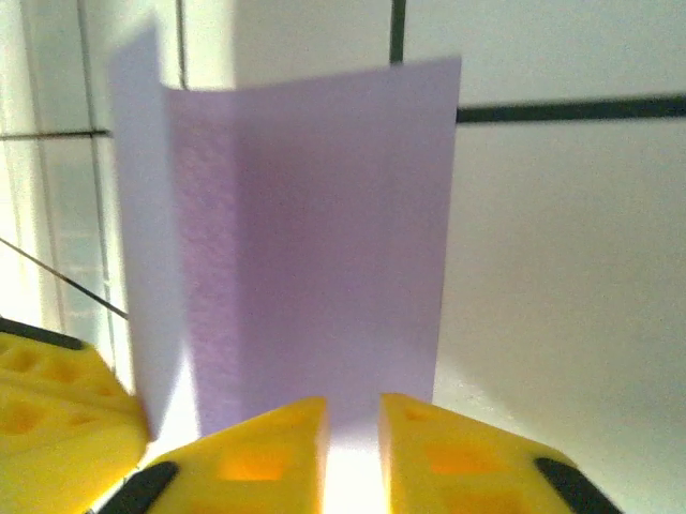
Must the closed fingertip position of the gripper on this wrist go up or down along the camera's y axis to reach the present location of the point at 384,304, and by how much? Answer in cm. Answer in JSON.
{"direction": "up", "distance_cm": 2.3}

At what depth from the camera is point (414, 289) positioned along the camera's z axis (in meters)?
0.107

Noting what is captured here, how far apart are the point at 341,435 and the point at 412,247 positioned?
67mm

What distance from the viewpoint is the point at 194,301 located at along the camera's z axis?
18.3 centimetres

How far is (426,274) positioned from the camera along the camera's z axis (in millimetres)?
104

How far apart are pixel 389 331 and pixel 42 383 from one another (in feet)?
0.322

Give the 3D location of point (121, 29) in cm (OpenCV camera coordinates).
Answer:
(-10.1, -10.6, 19.1)

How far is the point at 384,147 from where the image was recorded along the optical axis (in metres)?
0.107

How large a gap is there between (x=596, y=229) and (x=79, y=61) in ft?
0.863

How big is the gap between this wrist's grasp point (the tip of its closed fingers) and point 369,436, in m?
0.037

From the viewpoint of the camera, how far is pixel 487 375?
98 mm

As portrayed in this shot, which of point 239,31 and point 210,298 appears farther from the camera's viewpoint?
point 210,298

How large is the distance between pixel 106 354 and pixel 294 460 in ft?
0.830

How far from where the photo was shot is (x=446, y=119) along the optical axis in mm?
95

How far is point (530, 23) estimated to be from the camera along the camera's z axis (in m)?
0.081

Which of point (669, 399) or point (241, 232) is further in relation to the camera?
point (241, 232)

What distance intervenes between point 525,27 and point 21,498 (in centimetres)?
15.1

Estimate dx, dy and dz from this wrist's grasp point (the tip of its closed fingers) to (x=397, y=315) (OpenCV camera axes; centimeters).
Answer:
(1.2, -2.0, 1.9)

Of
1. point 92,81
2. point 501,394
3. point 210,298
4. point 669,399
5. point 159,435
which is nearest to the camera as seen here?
point 669,399

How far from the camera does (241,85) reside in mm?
140

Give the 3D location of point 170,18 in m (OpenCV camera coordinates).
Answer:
(-0.067, -0.094, 0.163)

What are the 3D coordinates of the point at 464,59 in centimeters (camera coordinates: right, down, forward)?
(2.6, -4.3, 9.0)

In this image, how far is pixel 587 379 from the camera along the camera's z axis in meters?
0.083

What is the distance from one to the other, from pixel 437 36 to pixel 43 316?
15.84 inches

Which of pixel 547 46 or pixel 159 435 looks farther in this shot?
pixel 159 435

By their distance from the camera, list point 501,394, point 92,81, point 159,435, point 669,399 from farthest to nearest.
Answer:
point 92,81, point 159,435, point 501,394, point 669,399

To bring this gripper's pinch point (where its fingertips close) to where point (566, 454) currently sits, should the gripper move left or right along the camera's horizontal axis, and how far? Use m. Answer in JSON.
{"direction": "right", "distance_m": 0.045}
